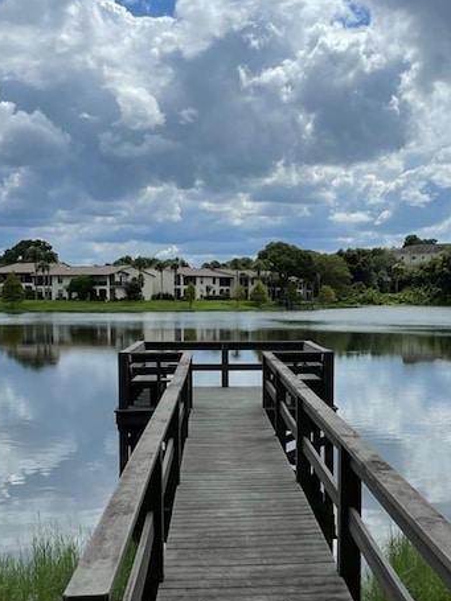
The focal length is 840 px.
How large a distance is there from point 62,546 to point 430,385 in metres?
18.6

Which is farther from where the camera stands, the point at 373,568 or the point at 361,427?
the point at 361,427

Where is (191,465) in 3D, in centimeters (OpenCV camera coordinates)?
(-35, 168, 852)

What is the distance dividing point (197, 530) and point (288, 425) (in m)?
2.73

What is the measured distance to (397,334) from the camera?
50.8 meters

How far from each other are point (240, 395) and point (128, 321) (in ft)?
201

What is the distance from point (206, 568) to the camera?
5.28 m

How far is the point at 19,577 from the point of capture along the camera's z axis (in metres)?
8.49

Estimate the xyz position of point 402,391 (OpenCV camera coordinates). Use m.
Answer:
(5.36, 2.77, 25.14)

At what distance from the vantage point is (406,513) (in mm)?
3195

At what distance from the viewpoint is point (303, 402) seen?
665cm

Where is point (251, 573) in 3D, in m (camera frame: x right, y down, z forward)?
(0.16, 1.71, 5.16)

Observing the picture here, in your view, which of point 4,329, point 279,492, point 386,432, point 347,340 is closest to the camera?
point 279,492

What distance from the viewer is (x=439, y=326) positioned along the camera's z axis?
6142 cm

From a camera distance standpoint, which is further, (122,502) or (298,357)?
(298,357)

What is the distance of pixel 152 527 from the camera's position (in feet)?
15.1

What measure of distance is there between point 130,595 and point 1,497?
10.9 metres

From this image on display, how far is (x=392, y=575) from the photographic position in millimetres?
3726

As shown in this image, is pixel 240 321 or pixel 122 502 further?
pixel 240 321

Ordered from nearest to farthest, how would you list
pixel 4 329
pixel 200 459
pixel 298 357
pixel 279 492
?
pixel 279 492, pixel 200 459, pixel 298 357, pixel 4 329

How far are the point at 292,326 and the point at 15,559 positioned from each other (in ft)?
158

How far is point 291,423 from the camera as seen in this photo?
334 inches

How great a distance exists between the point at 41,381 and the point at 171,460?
23.5m
